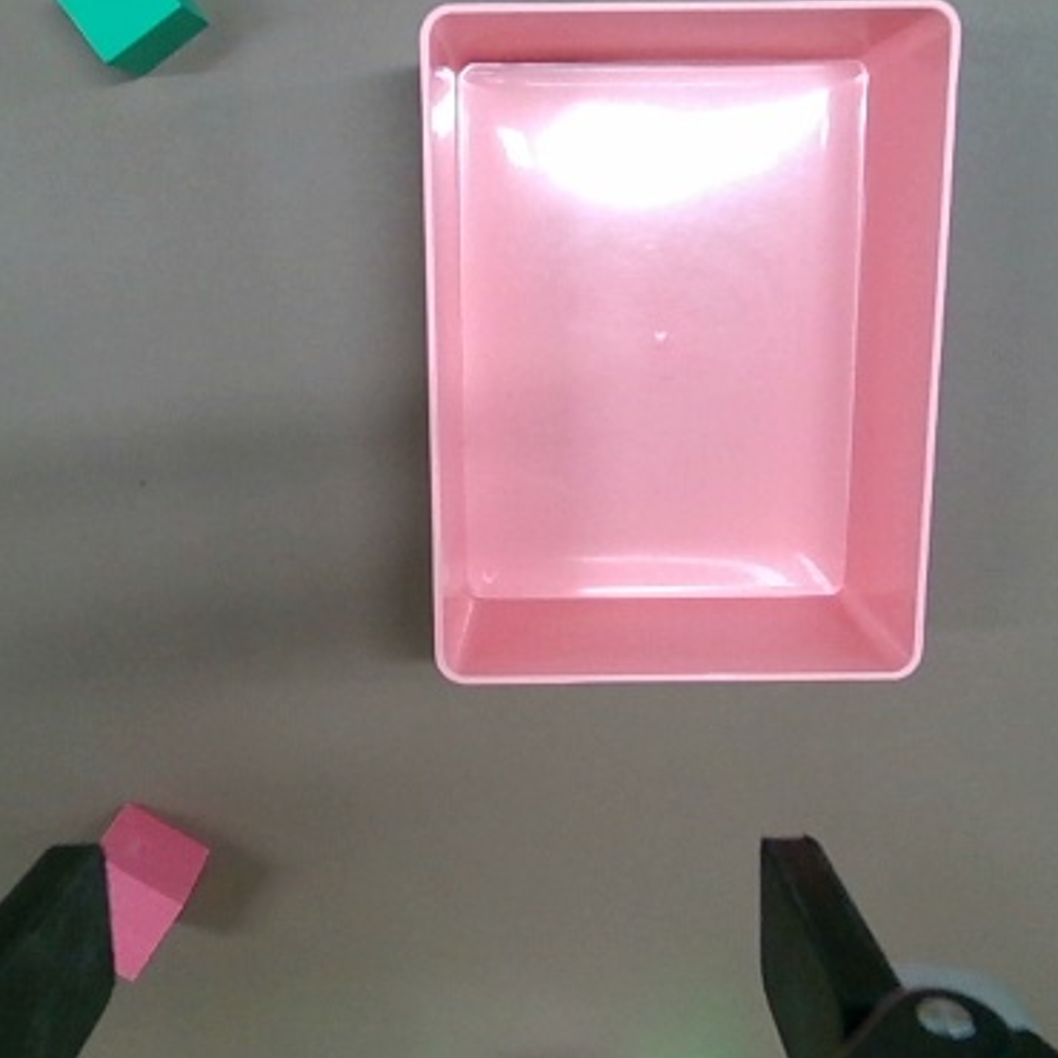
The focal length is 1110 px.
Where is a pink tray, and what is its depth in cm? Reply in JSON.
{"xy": [690, 198], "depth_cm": 60.0}
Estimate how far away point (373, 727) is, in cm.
66.7
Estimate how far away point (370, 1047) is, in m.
0.715
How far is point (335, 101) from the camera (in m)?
0.592
